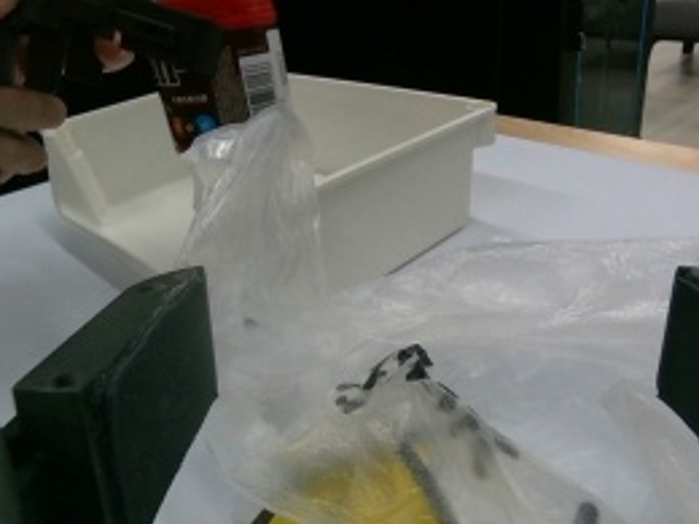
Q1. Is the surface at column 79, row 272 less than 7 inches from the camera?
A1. no

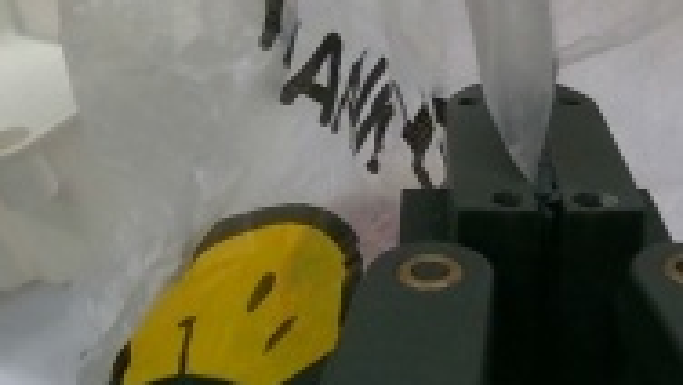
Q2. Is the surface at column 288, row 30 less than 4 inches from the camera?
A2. no

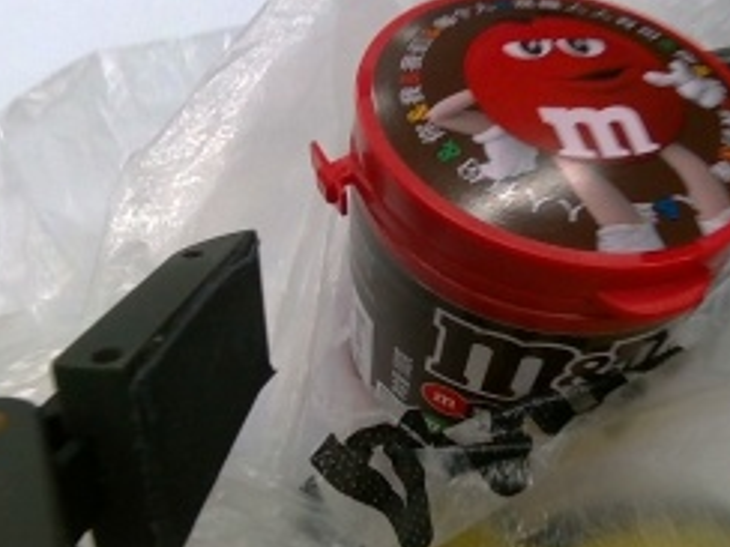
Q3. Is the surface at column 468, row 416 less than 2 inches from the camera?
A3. no

